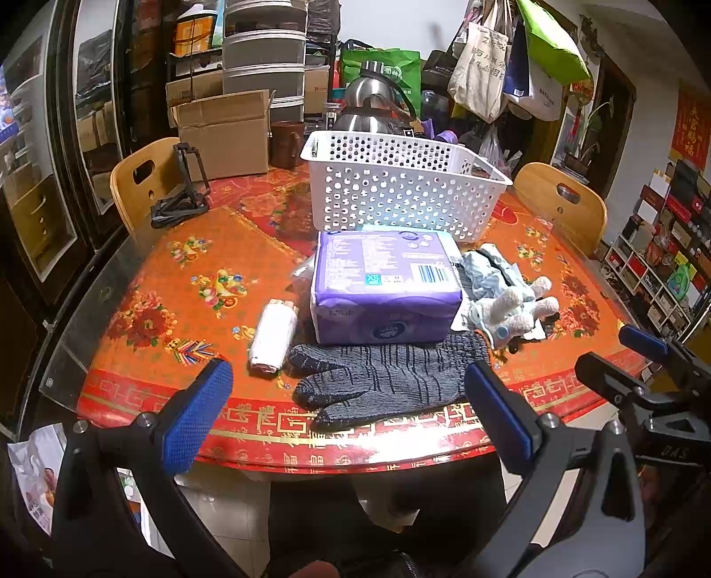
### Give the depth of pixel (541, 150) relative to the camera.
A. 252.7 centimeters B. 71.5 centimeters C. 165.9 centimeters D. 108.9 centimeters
C.

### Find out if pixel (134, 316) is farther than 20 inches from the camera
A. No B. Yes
A.

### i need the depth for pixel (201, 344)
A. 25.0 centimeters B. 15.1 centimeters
A.

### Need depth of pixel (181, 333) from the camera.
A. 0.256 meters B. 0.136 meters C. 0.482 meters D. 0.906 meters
A.

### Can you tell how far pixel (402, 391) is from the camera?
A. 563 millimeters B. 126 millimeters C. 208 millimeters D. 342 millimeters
C.

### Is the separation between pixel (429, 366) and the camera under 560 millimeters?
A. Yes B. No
A.

